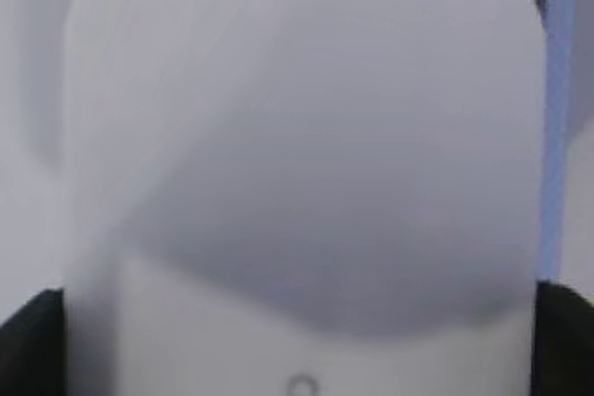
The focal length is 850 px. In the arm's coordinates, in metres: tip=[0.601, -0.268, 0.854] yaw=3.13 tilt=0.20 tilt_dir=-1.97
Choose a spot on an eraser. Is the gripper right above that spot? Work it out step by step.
Eraser: at (305, 211)
Where the gripper would land: (300, 339)
Gap right in the picture ≈ 0.000 m
Gap up in the picture ≈ 0.022 m
Picture right, in the arm's axes = (cos(yaw), sin(yaw)) = (cos(3.13), sin(3.13)) = (-1.000, 0.012)
Picture up, in the arm's axes = (-sin(yaw), cos(yaw)) = (-0.012, -1.000)
Move = gap right × picture right + gap up × picture up = 0.000 × (-1.000, 0.012) + 0.022 × (-0.012, -1.000) = (0.000, -0.022) m
Goal = tip + move = (0.601, -0.268) + (0.000, -0.022) = (0.601, -0.290) m
Length of the move = √(0.000² + (-0.022)²) = 0.022 m
Lined up (within 0.02 m)? 0.022 ≥ 0.02, so no
